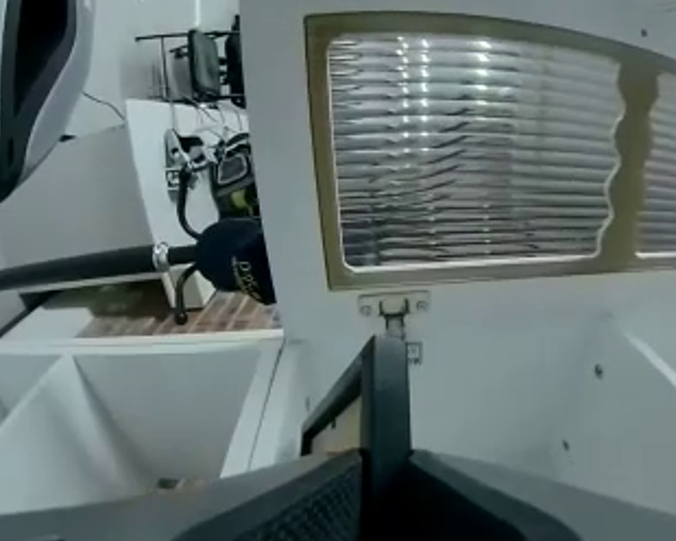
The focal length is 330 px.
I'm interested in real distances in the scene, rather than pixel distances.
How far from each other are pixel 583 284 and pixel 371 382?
10.45 inches

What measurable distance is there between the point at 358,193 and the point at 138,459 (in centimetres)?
43.6

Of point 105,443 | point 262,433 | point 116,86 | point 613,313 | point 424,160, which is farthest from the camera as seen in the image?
point 116,86

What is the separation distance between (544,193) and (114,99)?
2581 millimetres

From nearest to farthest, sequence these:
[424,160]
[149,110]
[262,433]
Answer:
[262,433] → [424,160] → [149,110]

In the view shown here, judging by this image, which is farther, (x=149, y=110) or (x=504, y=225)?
(x=149, y=110)

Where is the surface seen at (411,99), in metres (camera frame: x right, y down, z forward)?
(0.050, -0.127, 0.225)

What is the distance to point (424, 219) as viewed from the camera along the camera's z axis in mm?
257

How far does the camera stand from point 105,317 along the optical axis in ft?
3.58

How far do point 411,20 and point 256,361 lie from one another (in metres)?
0.30

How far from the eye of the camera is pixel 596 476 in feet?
0.82

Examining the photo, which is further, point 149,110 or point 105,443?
point 149,110

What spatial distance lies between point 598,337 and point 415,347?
0.651ft

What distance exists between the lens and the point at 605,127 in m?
0.21

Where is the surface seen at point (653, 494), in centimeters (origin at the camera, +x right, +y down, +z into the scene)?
(26.6, 19.3, 16.8)

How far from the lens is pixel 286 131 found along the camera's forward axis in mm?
236

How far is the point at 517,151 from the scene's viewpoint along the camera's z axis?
23.2 cm

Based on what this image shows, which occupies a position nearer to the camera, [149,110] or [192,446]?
[192,446]

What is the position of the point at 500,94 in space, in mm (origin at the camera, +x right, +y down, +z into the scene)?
(119, -137, 218)

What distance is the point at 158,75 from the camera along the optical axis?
219.1cm

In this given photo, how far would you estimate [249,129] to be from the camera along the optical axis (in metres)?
0.24

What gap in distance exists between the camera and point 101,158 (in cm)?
87.7

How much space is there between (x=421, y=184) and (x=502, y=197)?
0.07m
